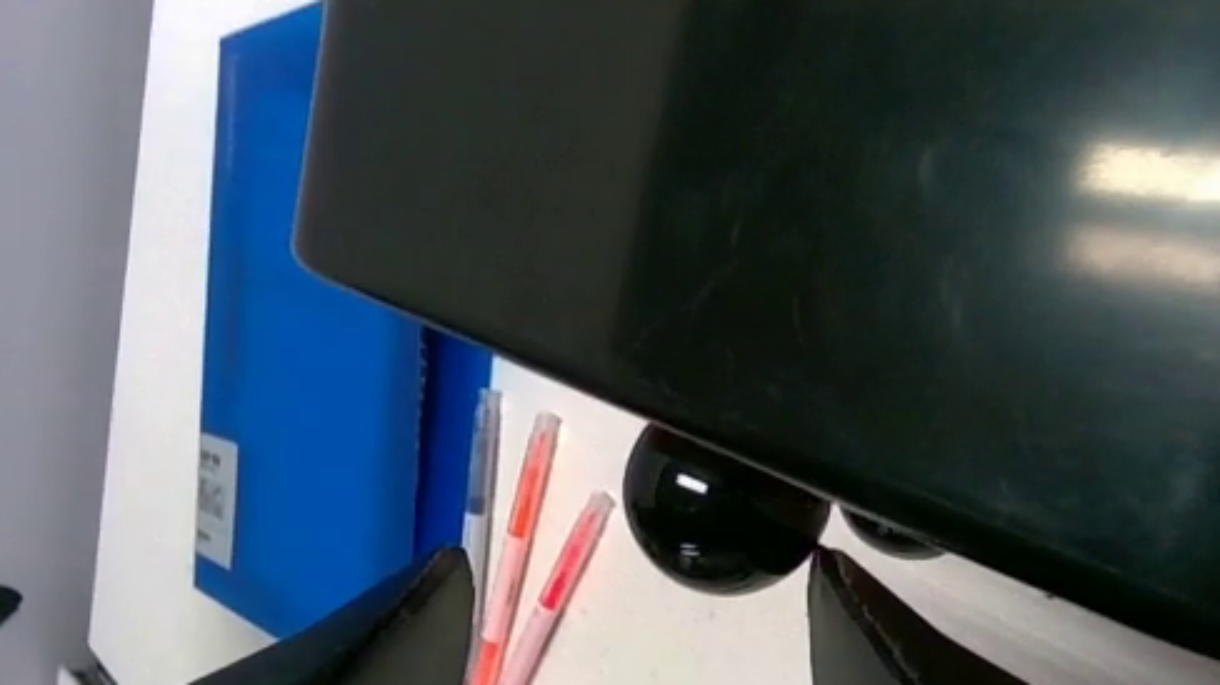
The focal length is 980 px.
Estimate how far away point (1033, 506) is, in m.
0.085
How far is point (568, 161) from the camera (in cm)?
12.1
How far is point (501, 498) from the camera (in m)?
0.418
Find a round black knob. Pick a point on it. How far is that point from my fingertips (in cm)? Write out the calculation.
Where the fingertips would meet: pixel (639, 571), depth ≈ 14.9 cm
Round black knob: pixel (718, 511), depth ≈ 13.7 cm
Ahead = object depth - fingertip depth = 13.7 - 14.9 = -1.2 cm
Right of the fingertips ≈ 1.2 cm
Down from the fingertips ≈ -1.0 cm
Total distance = √(ahead² + right² + down²) = √((-1.2)² + 1.2² + (-1.0)²) = 2.0 cm
